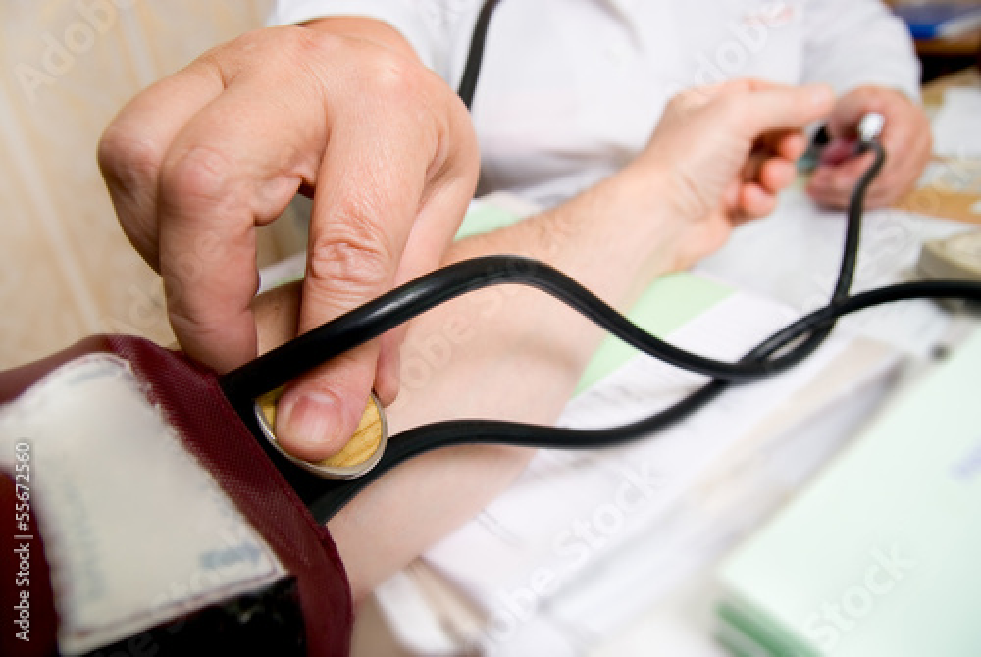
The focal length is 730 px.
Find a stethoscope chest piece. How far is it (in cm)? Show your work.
Position in the image: (350, 452)
Edges: (256, 418), (383, 452)
Apparent span = √((383 − 256)² + (452 − 418)²) = 131 px
True span ≈ 4.3 cm
Distance = focal length × true span ÷ apparent span = 730 × 4.3 ÷ 131 = 24.0 cm
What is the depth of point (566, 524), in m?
0.302
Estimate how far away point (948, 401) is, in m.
0.336
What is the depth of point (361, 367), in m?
0.238
